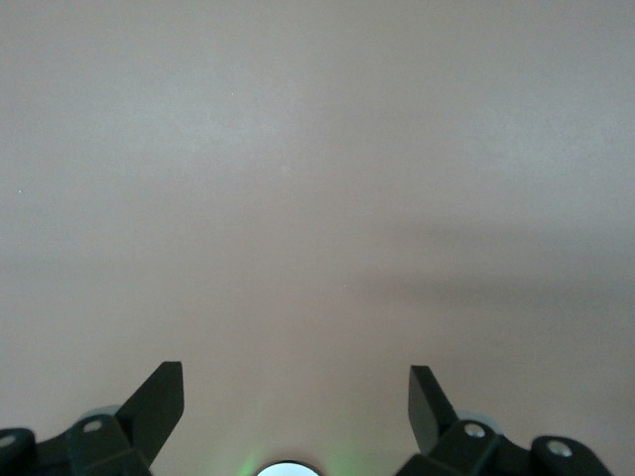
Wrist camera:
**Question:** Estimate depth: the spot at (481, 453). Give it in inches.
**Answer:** Roughly 3.8 in.

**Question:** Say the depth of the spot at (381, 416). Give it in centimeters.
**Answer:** I'd say 67.2 cm.

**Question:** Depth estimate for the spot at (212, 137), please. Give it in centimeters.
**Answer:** Roughly 59.4 cm.

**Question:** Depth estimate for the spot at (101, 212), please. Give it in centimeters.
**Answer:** 62.3 cm.

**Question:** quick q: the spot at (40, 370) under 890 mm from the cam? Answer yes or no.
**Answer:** yes

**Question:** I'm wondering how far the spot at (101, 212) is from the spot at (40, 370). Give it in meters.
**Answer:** About 0.317 m.

